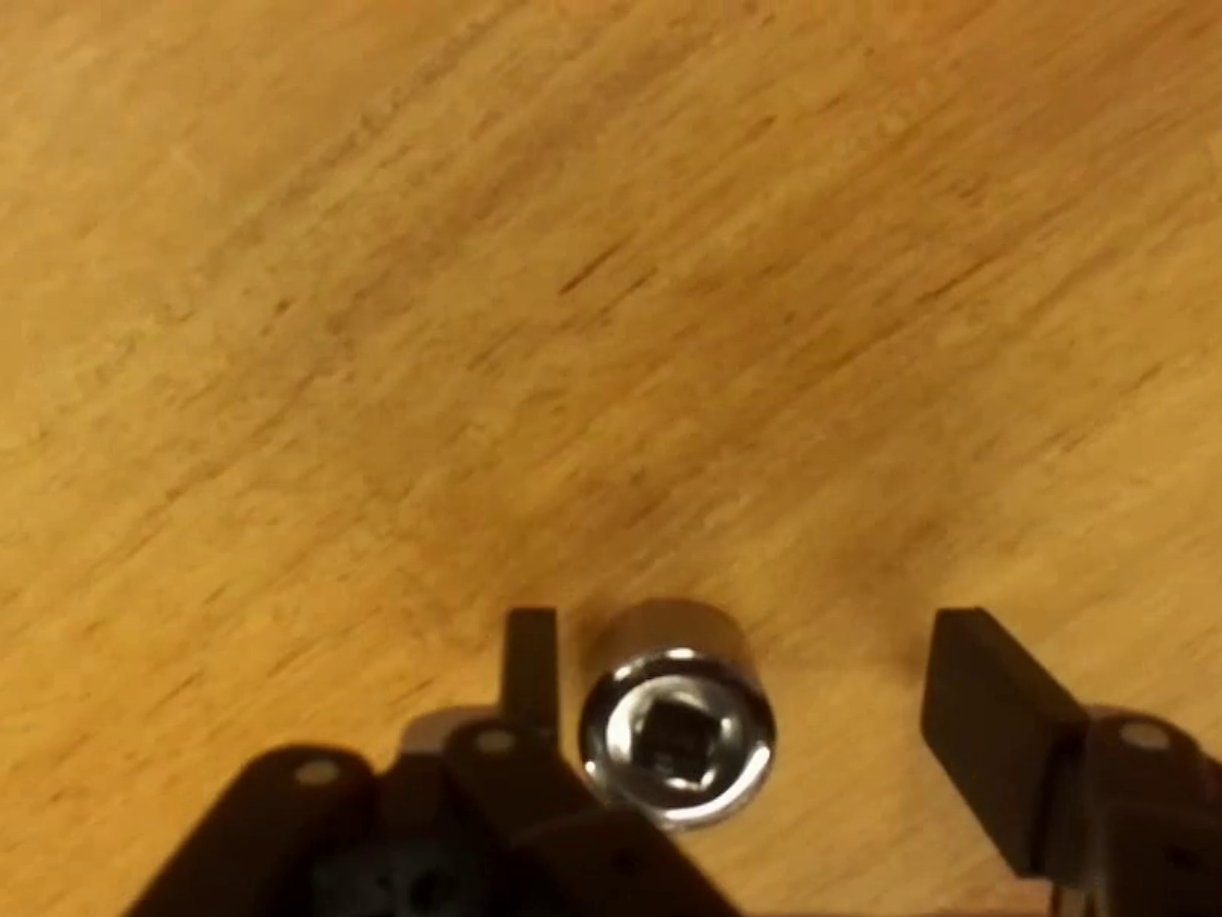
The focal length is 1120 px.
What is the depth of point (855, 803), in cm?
18.1
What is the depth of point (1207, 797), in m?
0.114
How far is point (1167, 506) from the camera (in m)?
0.169
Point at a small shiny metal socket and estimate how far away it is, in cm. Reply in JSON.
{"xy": [675, 719], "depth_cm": 15.1}
